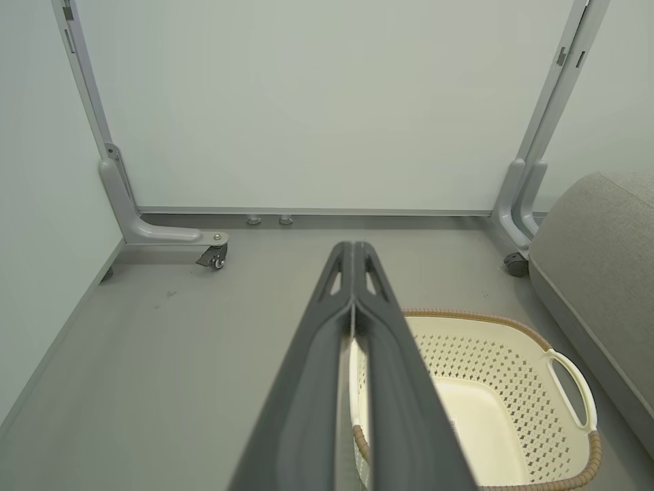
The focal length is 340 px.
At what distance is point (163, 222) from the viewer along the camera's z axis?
85.8 cm

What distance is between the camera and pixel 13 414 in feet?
1.390

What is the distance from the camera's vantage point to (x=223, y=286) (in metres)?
0.722

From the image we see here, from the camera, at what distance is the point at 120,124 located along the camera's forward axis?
0.682m

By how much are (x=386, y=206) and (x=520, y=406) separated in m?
0.528

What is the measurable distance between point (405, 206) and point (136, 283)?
0.652 metres

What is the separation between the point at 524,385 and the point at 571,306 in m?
0.186

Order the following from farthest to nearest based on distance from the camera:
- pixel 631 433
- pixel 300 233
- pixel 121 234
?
pixel 300 233 > pixel 121 234 > pixel 631 433

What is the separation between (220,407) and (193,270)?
0.331 metres

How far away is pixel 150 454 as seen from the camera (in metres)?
0.469

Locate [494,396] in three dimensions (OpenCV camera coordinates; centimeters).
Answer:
(27.4, 24.7, 53.3)

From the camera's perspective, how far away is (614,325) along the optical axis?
18.70 inches

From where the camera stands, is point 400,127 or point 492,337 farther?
point 400,127

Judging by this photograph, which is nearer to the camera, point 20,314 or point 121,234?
point 20,314

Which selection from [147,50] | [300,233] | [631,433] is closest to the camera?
[631,433]

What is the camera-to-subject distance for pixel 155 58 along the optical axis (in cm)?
61.5

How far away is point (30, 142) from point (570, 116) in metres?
1.037

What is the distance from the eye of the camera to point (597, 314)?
508 mm

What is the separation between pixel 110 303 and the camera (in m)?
0.673

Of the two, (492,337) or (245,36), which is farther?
(245,36)

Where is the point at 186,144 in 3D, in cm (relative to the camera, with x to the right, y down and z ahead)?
(-30.0, -21.7, 72.0)

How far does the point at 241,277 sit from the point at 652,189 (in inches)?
29.97

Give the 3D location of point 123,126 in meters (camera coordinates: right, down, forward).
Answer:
(-0.415, -0.243, 0.684)
